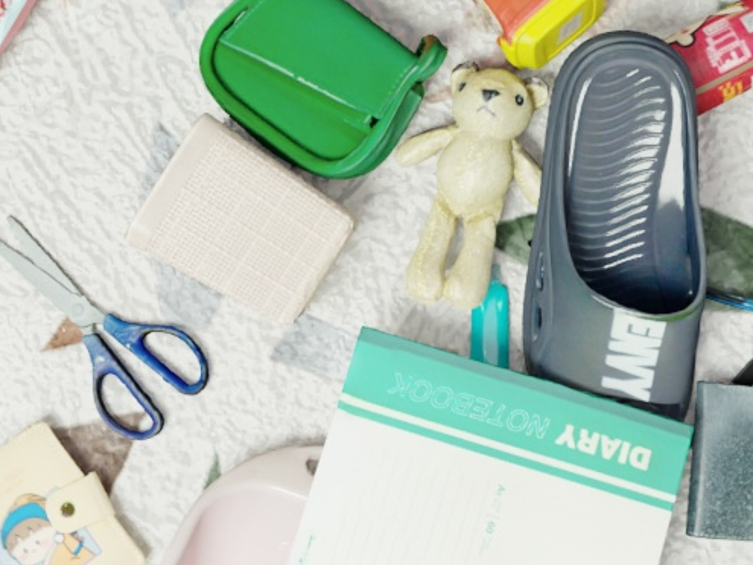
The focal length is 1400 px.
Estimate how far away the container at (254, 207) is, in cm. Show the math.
Edge pixels: (157, 178), (323, 279)
Physical size: about 11.8 cm
Size in the image = sqrt((323 - 157)^2 + (279 - 178)^2) = 194 px
Distance from the camera = focal length * physical size / size in the image = 1400 * 11.8 / 194 = 85.2 cm
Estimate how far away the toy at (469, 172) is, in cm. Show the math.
Edge pixels: (485, 68), (455, 307)
Physical size: about 14.9 cm
Size in the image = sqrt((485 - 455)^2 + (307 - 68)^2) = 241 px
Distance from the camera = focal length * physical size / size in the image = 1400 * 14.9 / 241 = 86.6 cm
